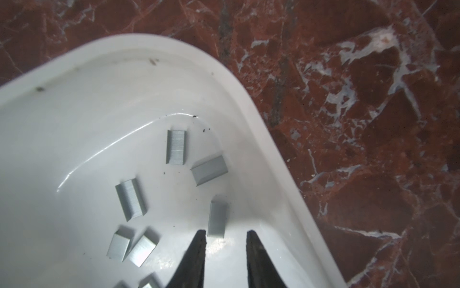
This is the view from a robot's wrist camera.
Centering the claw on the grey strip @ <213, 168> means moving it 7 mm to the left and 18 mm up.
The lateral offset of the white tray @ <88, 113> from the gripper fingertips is 69 mm to the left.
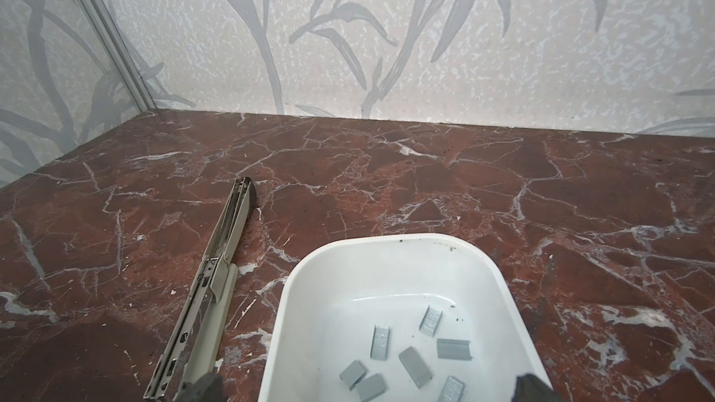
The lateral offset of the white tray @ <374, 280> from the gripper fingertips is 11 mm to the right.
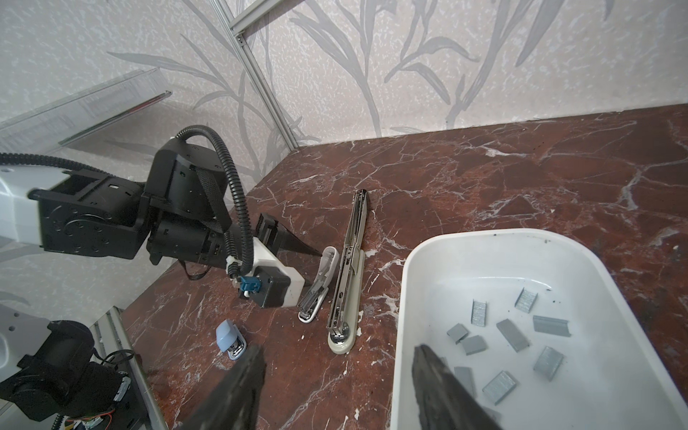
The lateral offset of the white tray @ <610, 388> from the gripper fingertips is 216 mm to the right.
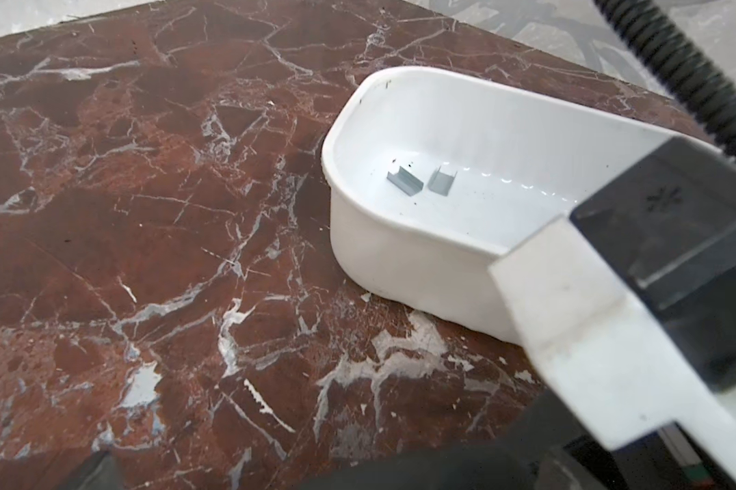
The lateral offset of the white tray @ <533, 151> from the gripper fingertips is 147 mm to the right.
